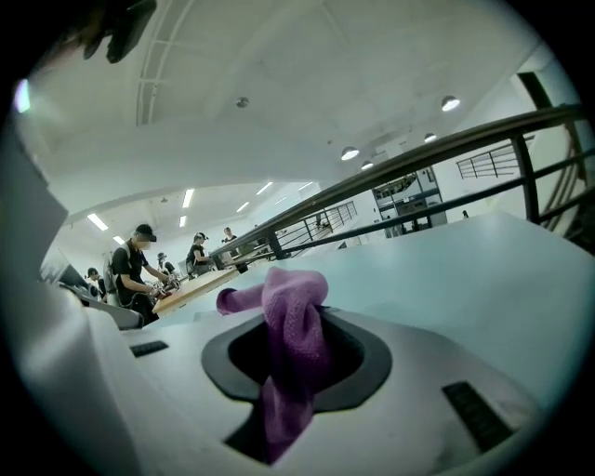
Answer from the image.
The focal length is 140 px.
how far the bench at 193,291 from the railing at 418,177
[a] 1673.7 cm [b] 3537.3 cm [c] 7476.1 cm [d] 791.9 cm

d

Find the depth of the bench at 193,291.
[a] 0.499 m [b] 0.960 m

b

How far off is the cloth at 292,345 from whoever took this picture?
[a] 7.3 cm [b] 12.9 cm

a

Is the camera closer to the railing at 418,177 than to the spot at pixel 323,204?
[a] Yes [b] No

b

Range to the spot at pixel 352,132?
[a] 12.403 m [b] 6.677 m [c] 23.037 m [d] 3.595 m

d

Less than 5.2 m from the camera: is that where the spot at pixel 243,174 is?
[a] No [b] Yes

b

